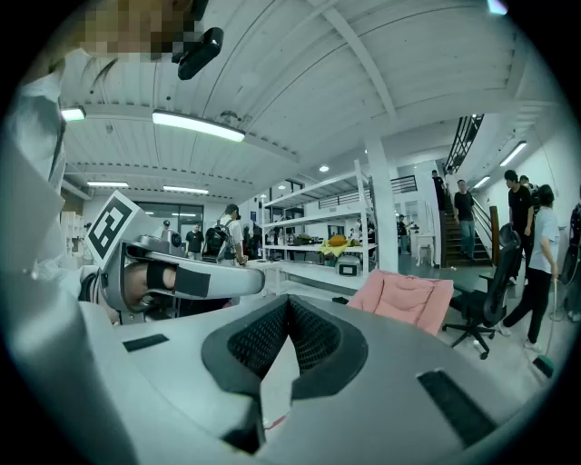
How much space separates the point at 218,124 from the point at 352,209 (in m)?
1.824

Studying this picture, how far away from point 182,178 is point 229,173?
133.4cm

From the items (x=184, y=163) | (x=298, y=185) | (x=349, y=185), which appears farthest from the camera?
(x=298, y=185)

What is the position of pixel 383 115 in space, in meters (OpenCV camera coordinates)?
(1.346, -1.660, 1.413)

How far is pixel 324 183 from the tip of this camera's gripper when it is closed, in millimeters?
1720

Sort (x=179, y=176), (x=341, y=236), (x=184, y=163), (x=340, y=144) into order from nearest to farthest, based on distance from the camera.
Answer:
(x=341, y=236), (x=340, y=144), (x=184, y=163), (x=179, y=176)

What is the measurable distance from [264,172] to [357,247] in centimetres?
284.9

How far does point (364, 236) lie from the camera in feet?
4.229

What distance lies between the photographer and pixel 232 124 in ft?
5.355

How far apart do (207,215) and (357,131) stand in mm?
5182

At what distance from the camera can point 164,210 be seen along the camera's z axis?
3786 mm

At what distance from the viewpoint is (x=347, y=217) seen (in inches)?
74.67

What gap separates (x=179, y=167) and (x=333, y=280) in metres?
3.819

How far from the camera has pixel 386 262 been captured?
146.5cm

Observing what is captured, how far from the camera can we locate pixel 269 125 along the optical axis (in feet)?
5.777

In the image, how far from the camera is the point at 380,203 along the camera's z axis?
5.035 feet

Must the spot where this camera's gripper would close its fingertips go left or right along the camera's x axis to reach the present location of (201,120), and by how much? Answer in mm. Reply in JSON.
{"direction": "left", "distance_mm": 990}

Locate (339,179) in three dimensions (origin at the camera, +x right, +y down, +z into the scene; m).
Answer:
(0.573, -0.591, 1.499)

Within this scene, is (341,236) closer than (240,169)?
Yes

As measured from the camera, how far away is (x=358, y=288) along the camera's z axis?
52.00 inches

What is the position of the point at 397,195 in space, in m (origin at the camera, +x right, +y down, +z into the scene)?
(4.602, -1.479, 4.979)

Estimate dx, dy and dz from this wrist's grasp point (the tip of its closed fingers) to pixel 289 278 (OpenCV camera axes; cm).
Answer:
(-3.6, 105.2, 290.2)

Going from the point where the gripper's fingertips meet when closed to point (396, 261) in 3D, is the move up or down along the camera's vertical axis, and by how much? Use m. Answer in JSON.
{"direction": "down", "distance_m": 0.328}

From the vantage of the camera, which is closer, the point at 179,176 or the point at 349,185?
the point at 349,185

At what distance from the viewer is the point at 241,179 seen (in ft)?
11.667

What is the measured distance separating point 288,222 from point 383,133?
1.970 meters

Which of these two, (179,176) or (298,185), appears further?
(298,185)
